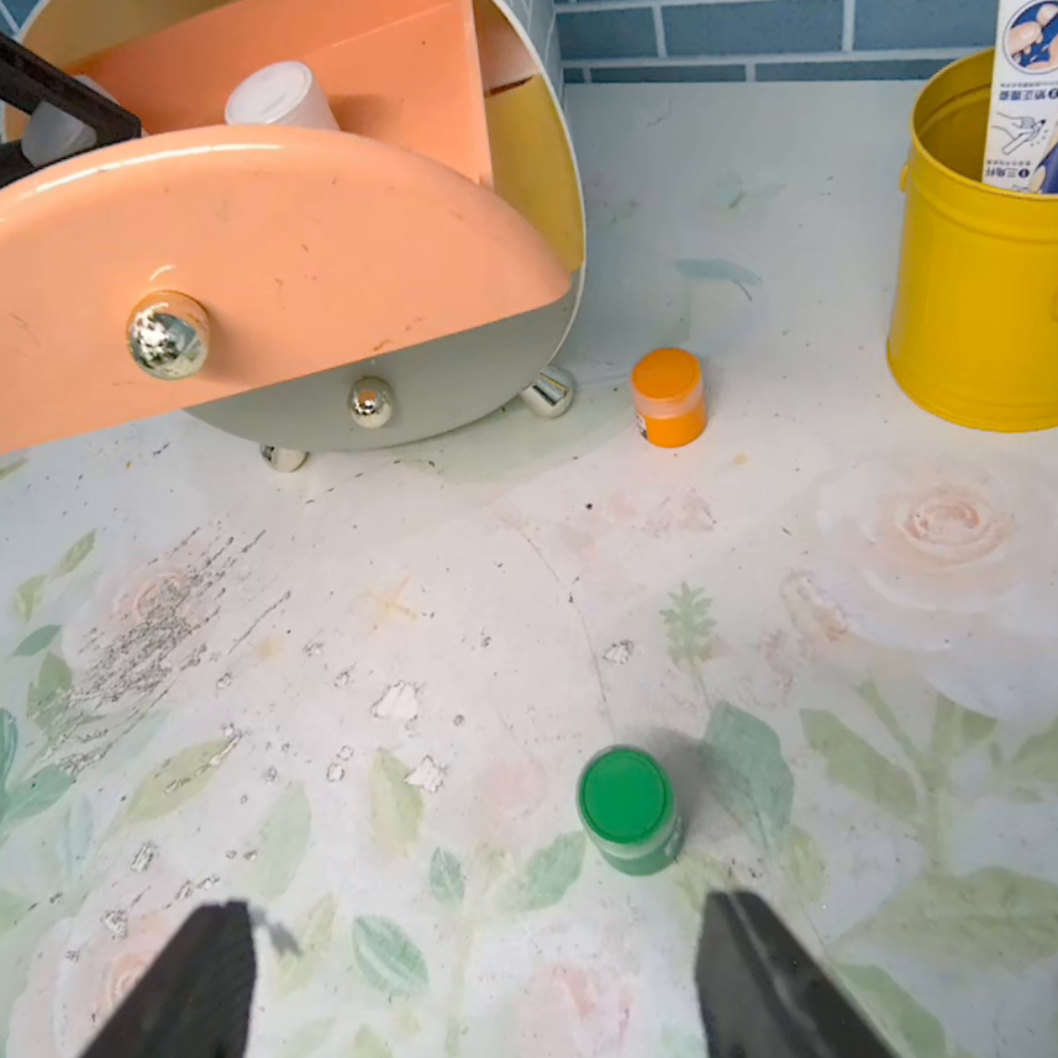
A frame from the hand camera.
How wide is the green jar, so I know how far to open the claw? -> 33 mm
The green jar is how far from the camera? -> 287 mm
